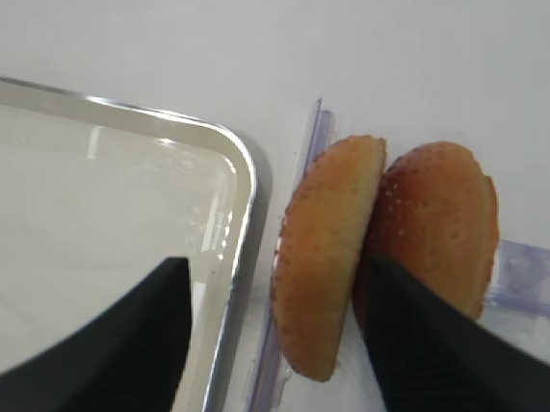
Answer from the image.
distance camera to pixel x=486, y=79: 0.251 meters.
sensor-to-pixel x=58, y=158 distance: 0.247 meters.
camera distance difference pixel x=90, y=234 vs pixel x=410, y=339: 0.156 meters.
pixel x=156, y=171 or pixel x=338, y=279 farther away: Pixel x=156, y=171.
pixel x=237, y=19 observed depth: 0.253 meters.
dist pixel x=237, y=19 to pixel x=90, y=234: 0.138 meters.
